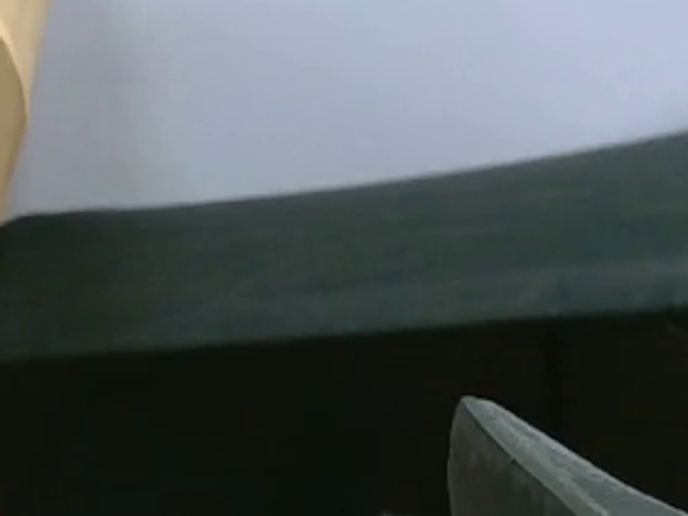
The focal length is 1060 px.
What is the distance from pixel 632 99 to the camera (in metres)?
0.90

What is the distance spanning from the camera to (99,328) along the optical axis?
0.37 meters

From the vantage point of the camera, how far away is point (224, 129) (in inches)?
32.82

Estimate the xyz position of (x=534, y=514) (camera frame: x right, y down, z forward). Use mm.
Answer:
(20, 28, 117)

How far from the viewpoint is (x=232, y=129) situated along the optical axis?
83.5 cm

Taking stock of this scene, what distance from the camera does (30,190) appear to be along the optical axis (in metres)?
0.82

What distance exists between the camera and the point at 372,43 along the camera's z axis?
0.83m

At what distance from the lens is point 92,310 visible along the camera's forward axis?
0.39 m

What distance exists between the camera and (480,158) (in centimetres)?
88.9

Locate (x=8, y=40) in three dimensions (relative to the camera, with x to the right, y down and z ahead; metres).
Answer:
(-0.082, -0.053, 0.250)

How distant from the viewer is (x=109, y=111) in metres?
0.81
